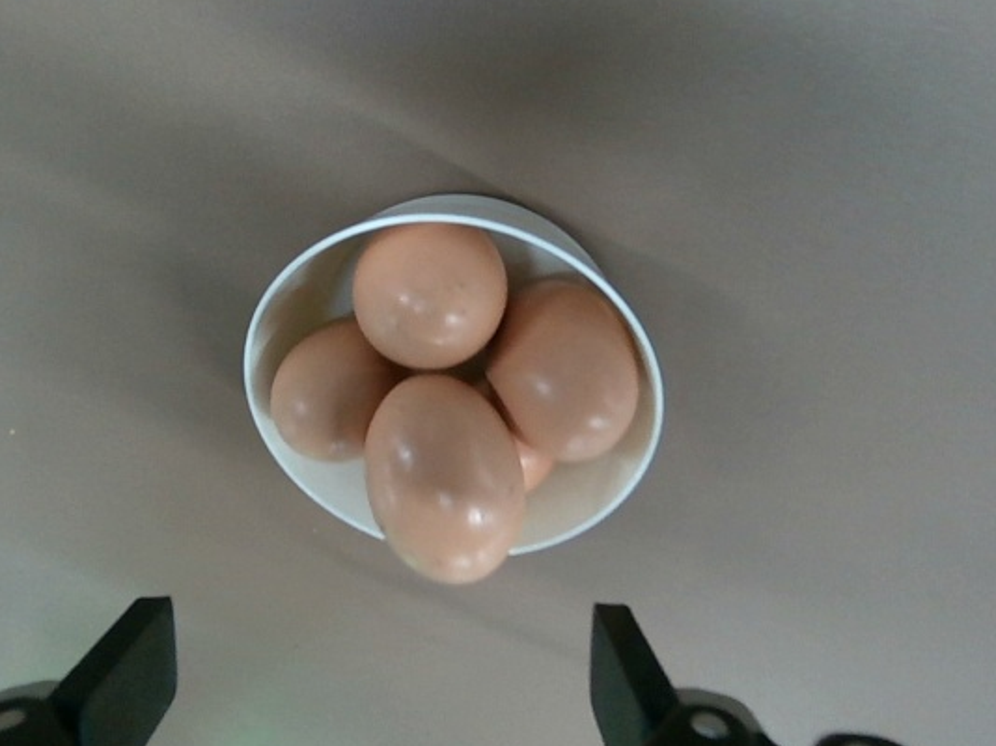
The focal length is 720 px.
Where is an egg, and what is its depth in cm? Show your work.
Location: (442, 463)
Opposite edges: (434, 375), (455, 581)
Apparent span = √((455 − 434)² + (581 − 375)²) = 207 px
Physical span ≈ 5.6 cm
Depth = focal length × physical span ÷ apparent span = 720 × 5.6 ÷ 207 = 19.5 cm
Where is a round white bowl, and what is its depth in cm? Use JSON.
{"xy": [306, 297], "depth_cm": 21.1}
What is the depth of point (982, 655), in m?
0.290
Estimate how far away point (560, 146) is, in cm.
20.5
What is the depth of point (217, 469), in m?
0.300
